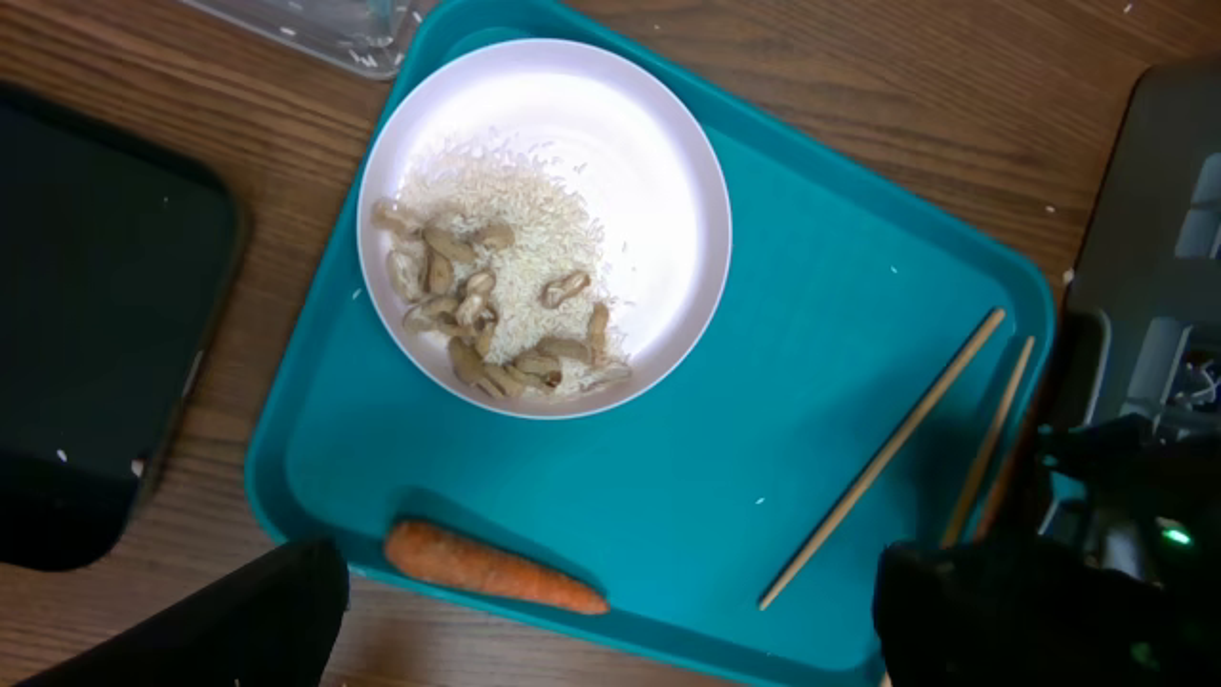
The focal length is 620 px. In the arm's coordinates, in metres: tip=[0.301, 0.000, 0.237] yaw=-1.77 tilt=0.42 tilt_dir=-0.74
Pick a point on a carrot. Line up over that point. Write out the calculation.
Carrot: at (434, 554)
Where the gripper would land: (509, 369)
Offset right in the picture ≈ -0.037 m
Offset up in the picture ≈ -0.092 m
Picture right, in the arm's axes = (cos(yaw), sin(yaw)) = (cos(-1.77), sin(-1.77)) = (-0.198, -0.980)
Picture up, in the arm's axes = (-sin(yaw), cos(yaw)) = (0.980, -0.198)
Move = offset right × picture right + offset up × picture up = -0.037 × (-0.198, -0.980) + (-0.092) × (0.980, -0.198) = (-0.083, 0.054) m
Target = tip + move = (0.301, 0.000) + (-0.083, 0.054) = (0.218, 0.054) m
Length of the move = √((-0.083)² + 0.054²) = 0.099 m
Lined up before moving (within 0.02 m)? 0.099 ≥ 0.02, so no
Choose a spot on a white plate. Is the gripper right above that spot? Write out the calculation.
White plate: at (544, 92)
Where the gripper would land: (509, 369)
Offset right in the picture ≈ 0.018 m
Offset up in the picture ≈ 0.138 m
Picture right, in the arm's axes = (cos(yaw), sin(yaw)) = (cos(-1.77), sin(-1.77)) = (-0.198, -0.980)
Picture up, in the arm's axes = (-sin(yaw), cos(yaw)) = (0.980, -0.198)
Move = offset right × picture right + offset up × picture up = 0.018 × (-0.198, -0.980) + 0.138 × (0.980, -0.198) = (0.132, -0.045) m
Target = tip + move = (0.301, 0.000) + (0.132, -0.045) = (0.433, -0.045) m
Length of the move = √(0.132² + (-0.045)²) = 0.139 m
Lined up (within 0.02 m)? 0.139 ≥ 0.02, so no
